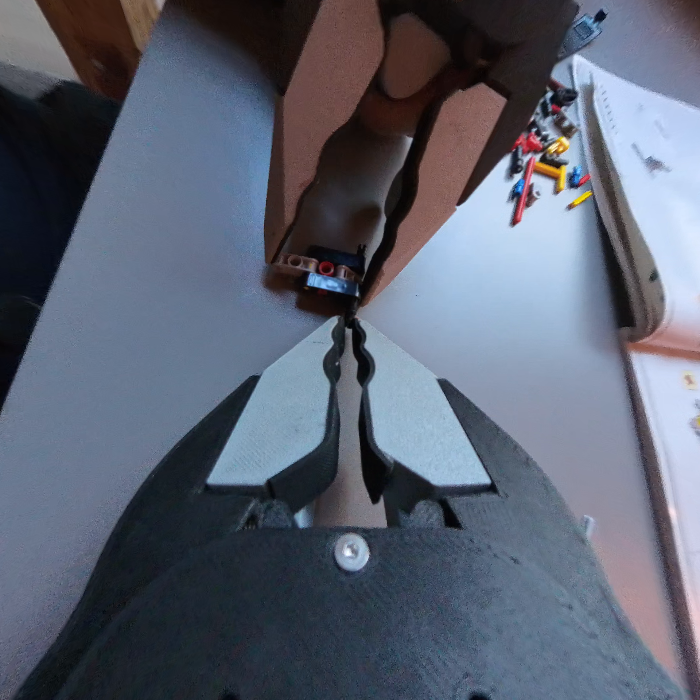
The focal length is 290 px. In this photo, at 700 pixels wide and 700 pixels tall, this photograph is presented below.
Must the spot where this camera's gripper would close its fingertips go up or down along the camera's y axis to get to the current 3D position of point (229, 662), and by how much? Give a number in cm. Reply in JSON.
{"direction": "down", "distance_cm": 5.5}

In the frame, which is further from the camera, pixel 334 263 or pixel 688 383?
pixel 688 383

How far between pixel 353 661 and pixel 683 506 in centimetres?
25.7

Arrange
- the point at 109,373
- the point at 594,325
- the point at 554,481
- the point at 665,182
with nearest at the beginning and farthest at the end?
the point at 109,373
the point at 554,481
the point at 594,325
the point at 665,182

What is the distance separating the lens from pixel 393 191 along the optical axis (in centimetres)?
17.0

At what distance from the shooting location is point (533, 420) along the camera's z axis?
0.175m

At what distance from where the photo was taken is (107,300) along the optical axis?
5.24 inches

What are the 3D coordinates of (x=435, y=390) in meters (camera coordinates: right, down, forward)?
(0.027, 0.013, 0.091)

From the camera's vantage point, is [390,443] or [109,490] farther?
[109,490]

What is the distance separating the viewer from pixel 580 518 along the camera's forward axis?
16.8 centimetres

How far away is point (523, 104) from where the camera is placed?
0.117m

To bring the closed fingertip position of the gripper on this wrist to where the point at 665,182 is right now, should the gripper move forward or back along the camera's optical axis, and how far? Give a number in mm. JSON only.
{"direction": "forward", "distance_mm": 92}

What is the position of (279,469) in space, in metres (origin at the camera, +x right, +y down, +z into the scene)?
(-0.016, 0.027, 0.067)

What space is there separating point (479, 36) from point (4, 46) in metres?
1.477

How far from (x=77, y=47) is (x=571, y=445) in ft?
4.045

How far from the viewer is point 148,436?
0.125 meters

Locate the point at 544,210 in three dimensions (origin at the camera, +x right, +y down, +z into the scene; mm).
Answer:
(144, -103, 217)

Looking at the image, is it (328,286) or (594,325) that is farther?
(594,325)

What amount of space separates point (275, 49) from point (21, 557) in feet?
0.953

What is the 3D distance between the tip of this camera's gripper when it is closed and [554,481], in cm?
14.9

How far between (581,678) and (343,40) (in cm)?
16.5

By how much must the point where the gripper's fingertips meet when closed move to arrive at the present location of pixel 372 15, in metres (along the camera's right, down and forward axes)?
(0.008, -0.098, -0.054)

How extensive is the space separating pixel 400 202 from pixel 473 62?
0.052 metres

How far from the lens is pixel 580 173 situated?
0.748ft

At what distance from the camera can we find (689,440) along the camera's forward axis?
19.5 cm

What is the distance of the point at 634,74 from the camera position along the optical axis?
29.1 centimetres

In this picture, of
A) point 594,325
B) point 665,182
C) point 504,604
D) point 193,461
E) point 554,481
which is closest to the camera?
point 504,604
